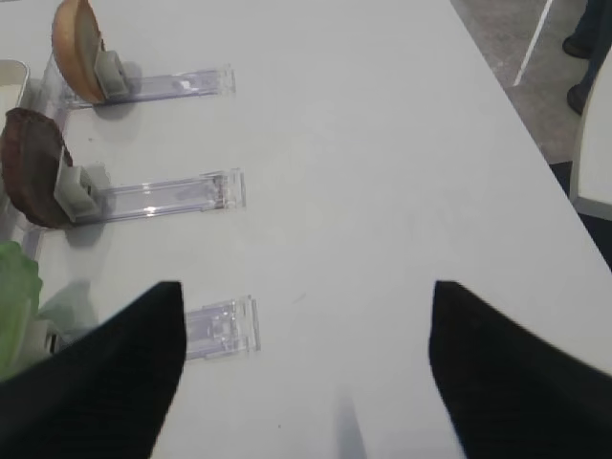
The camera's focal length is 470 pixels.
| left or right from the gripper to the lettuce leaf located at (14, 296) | left |
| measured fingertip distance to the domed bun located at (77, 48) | 38.6 centimeters |
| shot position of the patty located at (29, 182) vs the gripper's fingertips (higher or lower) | higher |
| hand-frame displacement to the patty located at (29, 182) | left by 19.0 centimeters, down by 3.0 centimeters and forward by 20.6 centimeters |
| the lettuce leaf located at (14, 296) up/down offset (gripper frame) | down by 8.6 centimeters |
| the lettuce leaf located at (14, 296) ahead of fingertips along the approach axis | 14.8 centimeters |
